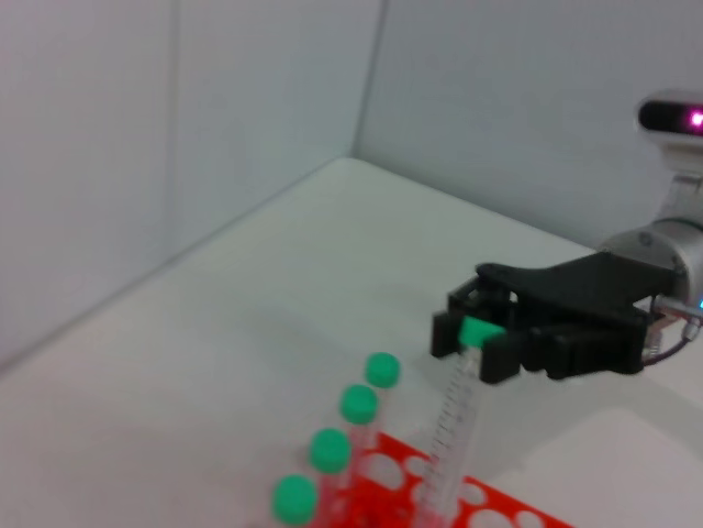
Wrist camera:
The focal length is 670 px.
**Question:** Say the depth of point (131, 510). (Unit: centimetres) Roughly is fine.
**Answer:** 42 cm.

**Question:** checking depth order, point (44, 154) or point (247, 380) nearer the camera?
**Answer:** Point (44, 154).

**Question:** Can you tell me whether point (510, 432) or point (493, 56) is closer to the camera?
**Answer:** Point (510, 432).

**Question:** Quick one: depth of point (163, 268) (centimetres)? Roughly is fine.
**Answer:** 62 cm.

